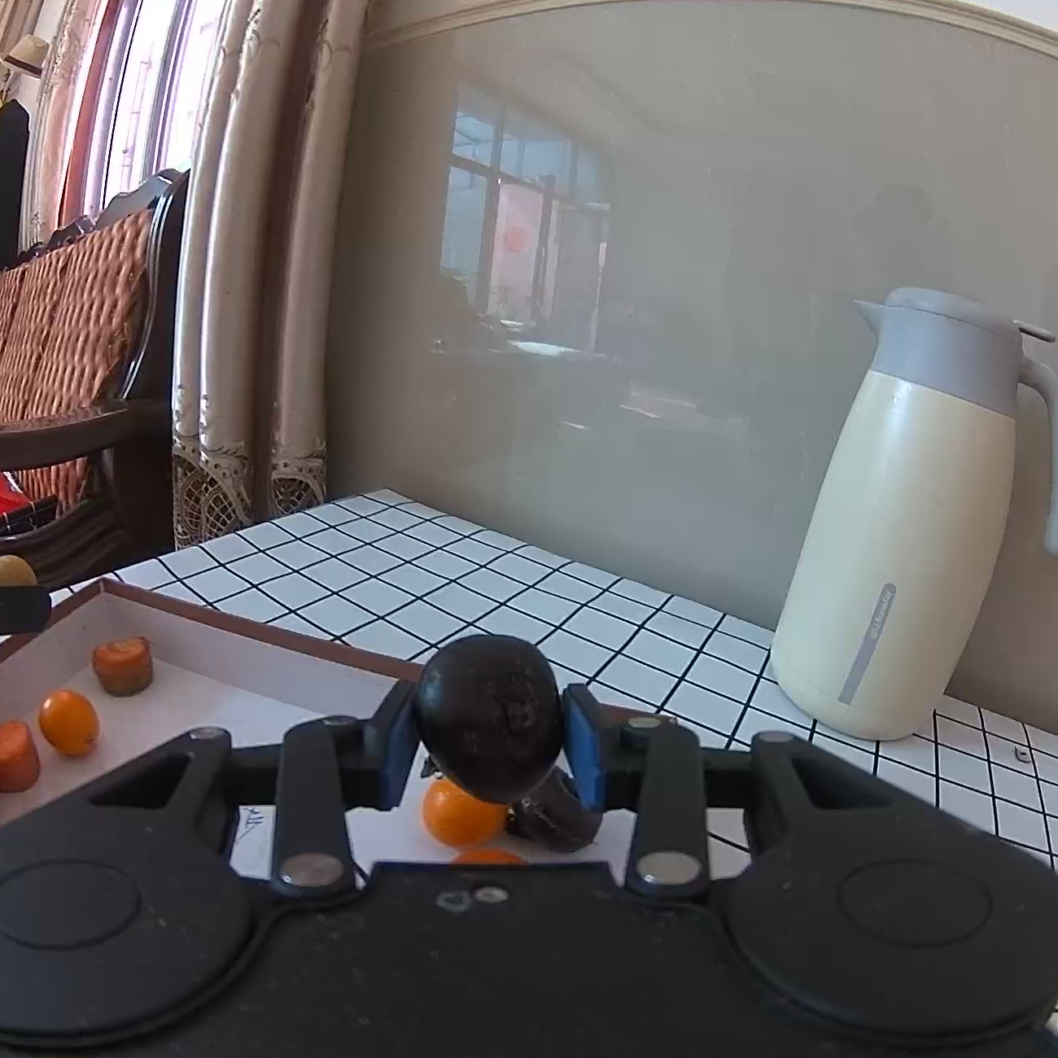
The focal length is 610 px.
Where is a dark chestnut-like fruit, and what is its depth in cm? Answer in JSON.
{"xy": [487, 710], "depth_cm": 12.7}
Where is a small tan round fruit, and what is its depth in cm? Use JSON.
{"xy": [7, 570], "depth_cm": 18.4}
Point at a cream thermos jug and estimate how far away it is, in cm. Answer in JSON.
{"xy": [907, 526], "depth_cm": 28.5}
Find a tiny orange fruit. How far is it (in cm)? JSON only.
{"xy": [70, 725], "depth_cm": 23.1}
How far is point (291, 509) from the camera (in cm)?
67.7
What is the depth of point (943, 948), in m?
0.036
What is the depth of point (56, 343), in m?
0.855
